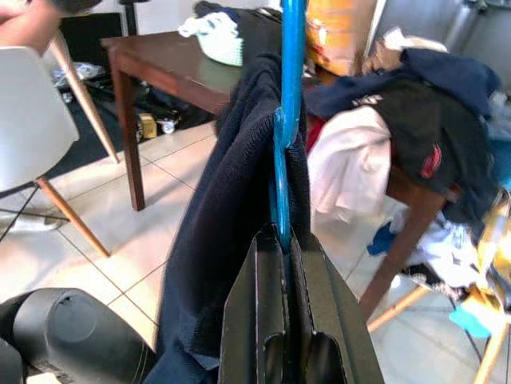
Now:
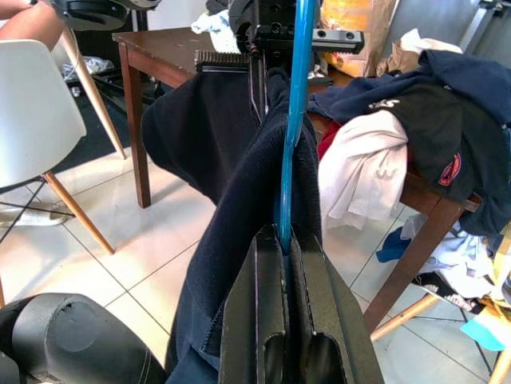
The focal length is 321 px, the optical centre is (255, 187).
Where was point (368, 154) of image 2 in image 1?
[353, 149]
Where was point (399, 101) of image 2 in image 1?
[382, 97]
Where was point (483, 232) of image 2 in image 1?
[466, 222]
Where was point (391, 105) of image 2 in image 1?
[374, 101]
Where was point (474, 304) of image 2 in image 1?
[461, 293]
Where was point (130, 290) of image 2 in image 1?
[126, 292]
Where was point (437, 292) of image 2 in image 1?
[425, 282]
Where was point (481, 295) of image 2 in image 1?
[467, 284]
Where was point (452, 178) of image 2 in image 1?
[433, 170]
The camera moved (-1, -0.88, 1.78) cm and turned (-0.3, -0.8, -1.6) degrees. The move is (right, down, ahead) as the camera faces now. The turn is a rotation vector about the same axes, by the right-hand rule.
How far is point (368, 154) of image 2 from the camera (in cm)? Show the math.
In image 1: (353, 149)
Lens distortion: small
With the camera's turn undone = (353, 149) rotated by (0.3, 0.8, 1.6) degrees = (359, 150)
Parallax in x = 359 − 368 = -9 px, too small to triangulate
Depth ≈ 58.1 cm
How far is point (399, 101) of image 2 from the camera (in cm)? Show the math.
In image 1: (382, 97)
Lens distortion: small
With the camera's turn undone = (382, 97) rotated by (0.3, 0.8, 1.6) degrees = (390, 98)
Parallax in x = 390 − 399 = -9 px, too small to triangulate
Depth ≈ 58.6 cm
